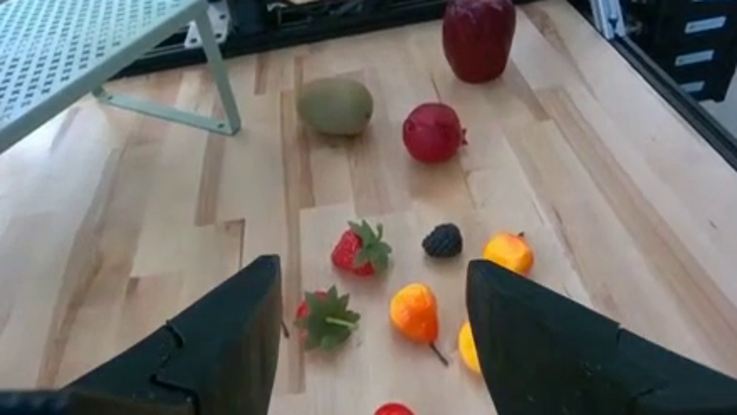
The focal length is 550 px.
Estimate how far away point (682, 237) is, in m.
0.35
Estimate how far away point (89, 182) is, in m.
0.51
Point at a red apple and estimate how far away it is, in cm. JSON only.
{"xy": [479, 14], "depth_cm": 47.4}
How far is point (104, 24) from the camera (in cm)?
42.7
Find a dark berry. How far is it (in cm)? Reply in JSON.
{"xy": [442, 244], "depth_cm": 36.3}
